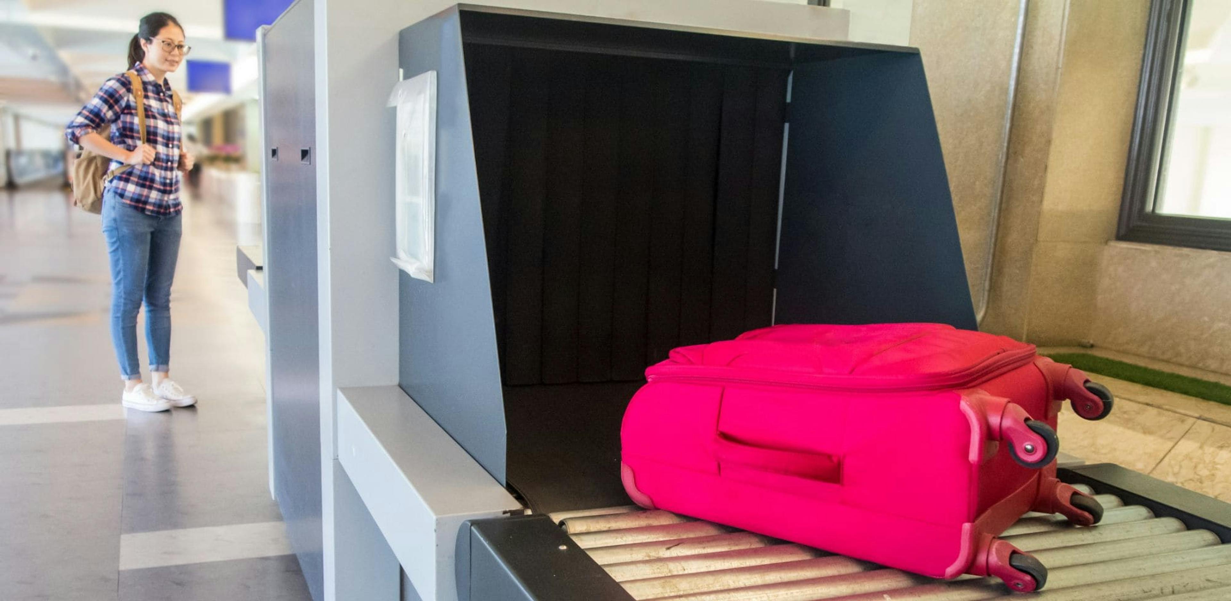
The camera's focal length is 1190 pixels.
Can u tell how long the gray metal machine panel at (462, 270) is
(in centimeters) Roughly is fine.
76 cm
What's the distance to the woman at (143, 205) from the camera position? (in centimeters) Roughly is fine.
450 cm
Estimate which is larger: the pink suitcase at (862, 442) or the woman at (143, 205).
the woman
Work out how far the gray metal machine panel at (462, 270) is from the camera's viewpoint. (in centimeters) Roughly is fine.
188 cm
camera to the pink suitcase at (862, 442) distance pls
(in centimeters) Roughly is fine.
162 cm
